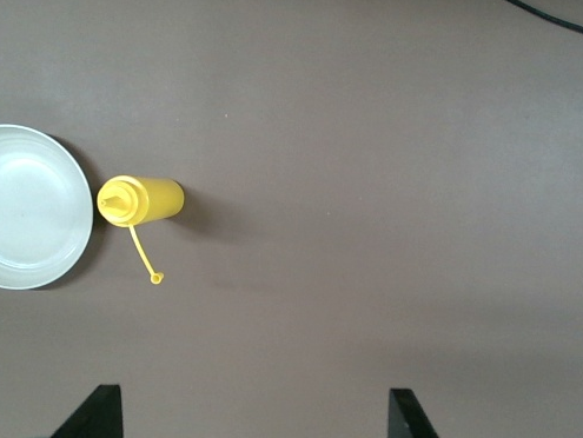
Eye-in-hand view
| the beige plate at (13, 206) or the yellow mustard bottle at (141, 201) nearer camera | The yellow mustard bottle |
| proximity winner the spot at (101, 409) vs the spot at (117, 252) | The spot at (101, 409) |
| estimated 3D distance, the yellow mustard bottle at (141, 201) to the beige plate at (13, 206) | 0.241 metres |
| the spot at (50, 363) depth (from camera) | 0.593 metres |
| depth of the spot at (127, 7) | 0.545 metres |
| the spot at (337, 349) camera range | 0.569 metres |
